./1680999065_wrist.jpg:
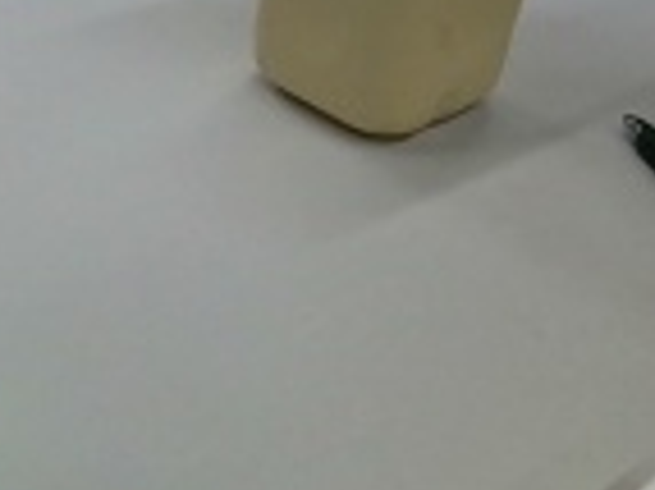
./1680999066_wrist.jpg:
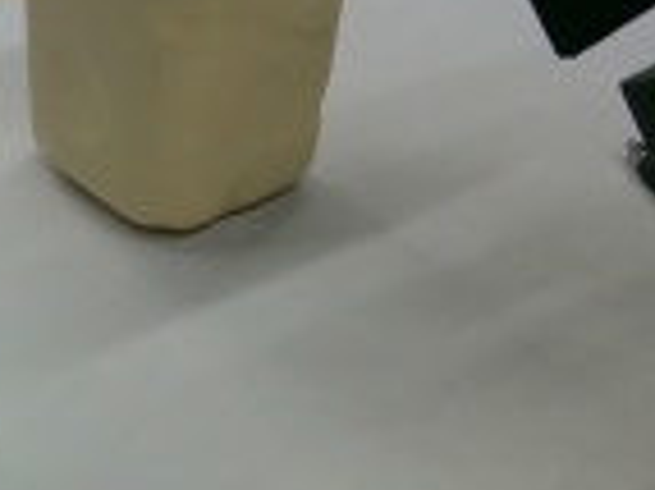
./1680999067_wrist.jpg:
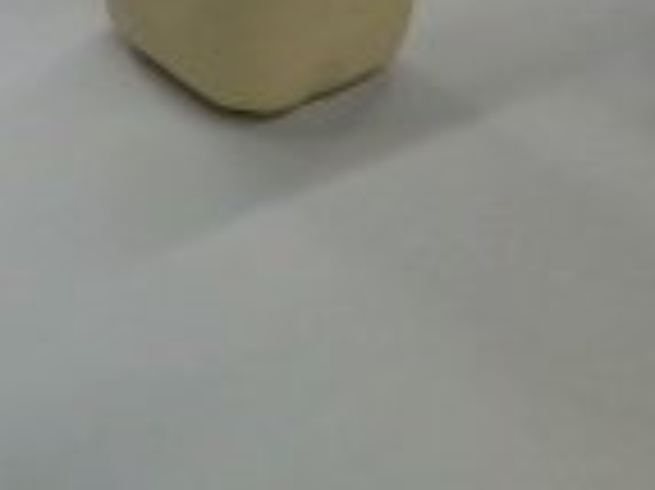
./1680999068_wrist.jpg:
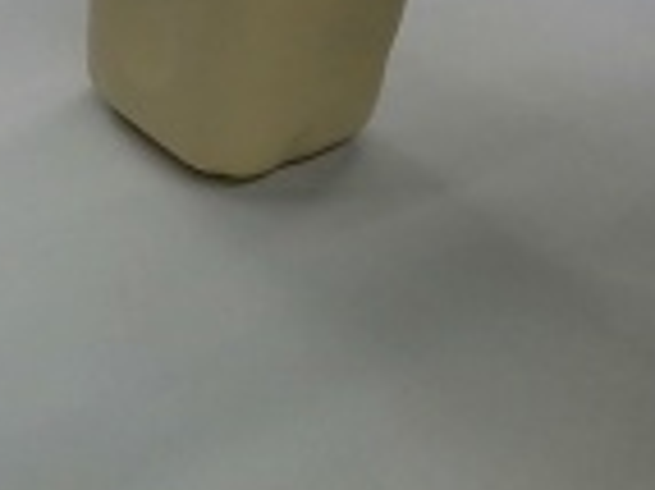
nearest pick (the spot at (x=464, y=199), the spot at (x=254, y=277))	the spot at (x=254, y=277)
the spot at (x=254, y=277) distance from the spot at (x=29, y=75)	5.1 inches
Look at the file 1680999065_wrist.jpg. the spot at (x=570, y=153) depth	16.1 inches
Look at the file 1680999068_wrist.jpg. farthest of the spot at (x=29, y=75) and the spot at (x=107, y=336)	the spot at (x=29, y=75)
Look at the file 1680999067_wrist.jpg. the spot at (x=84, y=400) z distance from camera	9.1 inches
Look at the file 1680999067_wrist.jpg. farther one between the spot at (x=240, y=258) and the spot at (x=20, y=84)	the spot at (x=20, y=84)
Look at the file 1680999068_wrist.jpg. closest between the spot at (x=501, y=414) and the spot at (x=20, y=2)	the spot at (x=501, y=414)
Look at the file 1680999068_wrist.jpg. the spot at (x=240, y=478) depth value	9.5 inches
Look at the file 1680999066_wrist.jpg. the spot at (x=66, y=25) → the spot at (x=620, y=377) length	8.0 inches
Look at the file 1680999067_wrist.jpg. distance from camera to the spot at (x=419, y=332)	10.5 inches
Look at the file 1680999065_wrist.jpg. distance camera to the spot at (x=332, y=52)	15.2 inches
